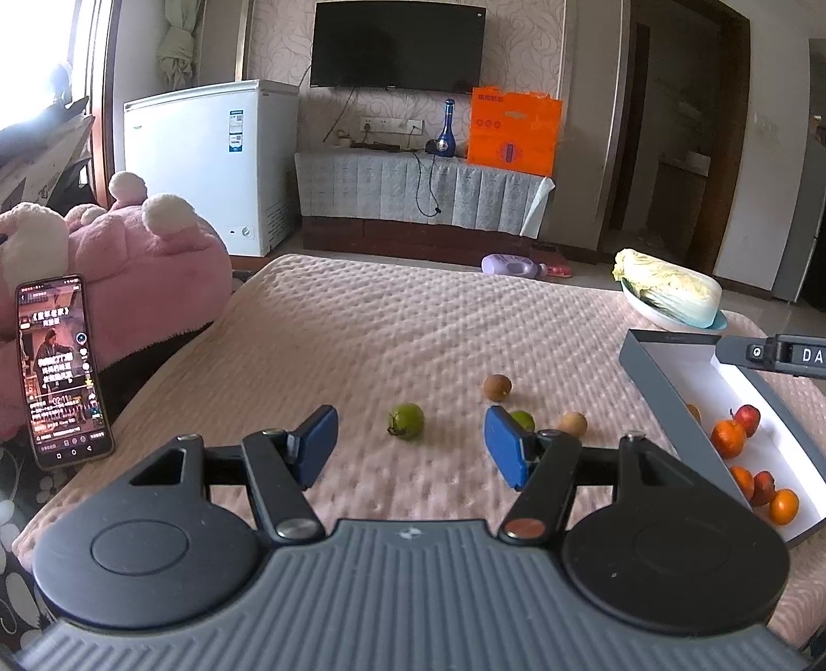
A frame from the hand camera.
[request] If the camera were centred on the green fruit at (x=407, y=420) and should pan to centre the pink plush toy, which pan direction would be an error, left or right?
[reply] Right.
[request] Passing an item from the spot of the green fruit at (x=407, y=420) to the spot of the pink plush toy, which image direction does it move: right or left?
[reply] Left.
[request] Moving your eyes downward from the top of the picture, which do you hit first: the pink plush toy or the green fruit at (x=407, y=420)?
[reply] The pink plush toy.
